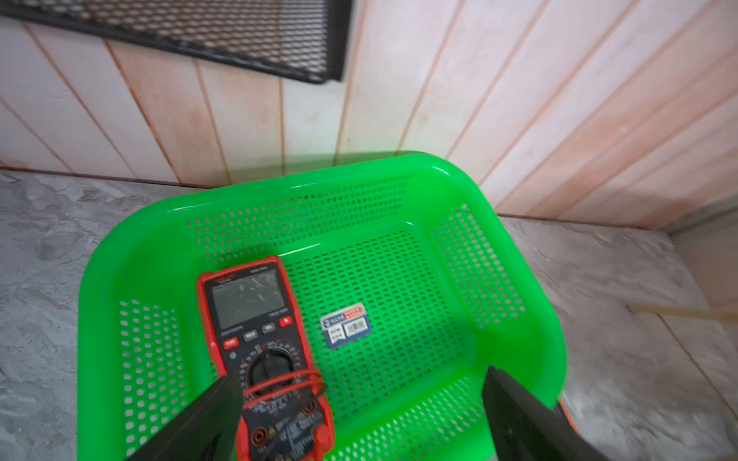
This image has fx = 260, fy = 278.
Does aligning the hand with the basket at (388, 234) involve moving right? Yes
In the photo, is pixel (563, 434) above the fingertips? No.
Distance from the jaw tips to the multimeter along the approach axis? The remaining forward travel before the fingers are even with the multimeter is 4.6 inches.
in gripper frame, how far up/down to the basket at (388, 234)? In the tool frame, the vertical correction needed to align with the basket at (388, 234) is 2.8 inches down.
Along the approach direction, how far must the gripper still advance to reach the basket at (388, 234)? The fingertips would draw even with the basket at (388, 234) after a forward move of 10.0 inches.
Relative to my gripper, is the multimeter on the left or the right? With respect to the fingers, the multimeter is located on the left.
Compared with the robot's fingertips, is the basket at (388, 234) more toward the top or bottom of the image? The basket at (388, 234) is nearer the top of the image than the robot's fingertips.
